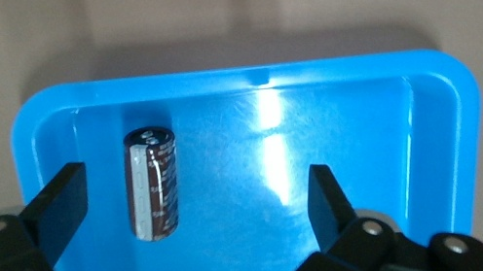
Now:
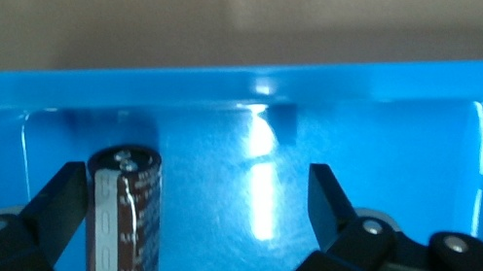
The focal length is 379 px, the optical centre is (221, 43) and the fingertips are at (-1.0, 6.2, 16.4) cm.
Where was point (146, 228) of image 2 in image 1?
[168, 183]
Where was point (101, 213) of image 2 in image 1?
[136, 174]
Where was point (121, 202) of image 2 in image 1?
[149, 165]
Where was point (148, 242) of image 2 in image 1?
[169, 192]
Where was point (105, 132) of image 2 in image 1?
[133, 119]
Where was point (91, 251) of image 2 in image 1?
[131, 200]
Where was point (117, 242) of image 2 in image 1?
[149, 193]
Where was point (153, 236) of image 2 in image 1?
[173, 188]
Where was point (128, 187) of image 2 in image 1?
[153, 155]
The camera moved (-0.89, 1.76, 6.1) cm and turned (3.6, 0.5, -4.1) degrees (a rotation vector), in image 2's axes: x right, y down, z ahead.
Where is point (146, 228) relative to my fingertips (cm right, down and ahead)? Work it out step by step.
In image 1: (168, 183)
Lens distortion: small
Without the rotation = (168, 183) rotated by (-3.6, -0.5, 4.1) degrees = (152, 207)
Shift in y = 207 - 228 = -21 px
Pixels from centre = 207 - 43 = 164 px
Depth = (focal length * move down - pixels from centre * move ahead) / shift = (379 * 1.76 - 164 * 6.1) / (-21) = (667.04 - 1000.4) / (-21) = -333.36 / (-21) = 15.9 cm
Right of the camera = (x - centre x) * depth / focal length = (146 - 221) * 15.9 / 379 = -3.1 cm
Down from the camera = (y - centre y) * depth / focal length = (228 - 43) * 15.9 / 379 = 7.8 cm
From the fingertips = (right, down, depth) - fingertips = (-3.1, 7.8, 15.9) - (-1.0, 6.2, 16.4) = (-2.1, 1.6, -0.5) cm
Between the fingers? maybe
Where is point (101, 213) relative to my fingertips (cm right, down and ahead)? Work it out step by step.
In image 1: (136, 174)
Lens distortion: small
Without the rotation = (136, 174) rotated by (-3.6, -0.5, 4.1) degrees = (120, 195)
Shift in x = 120 - 101 = 19 px
Pixels from centre = 120 - 221 = -101 px
Depth = (focal length * move right - pixels from centre * move ahead) / shift = (379 * (-0.89) - (-101) * 6.1) / 19 = (-337.31 - (-616.1)) / 19 = 278.79 / 19 = 14.7 cm
Right of the camera = (x - centre x) * depth / focal length = (101 - 221) * 14.7 / 379 = -4.7 cm
Down from the camera = (y - centre y) * depth / focal length = (213 - 43) * 14.7 / 379 = 6.6 cm
From the fingertips = (right, down, depth) - fingertips = (-4.7, 6.6, 14.7) - (-1.0, 6.2, 16.4) = (-3.7, 0.4, -1.7) cm
Between the fingers? maybe
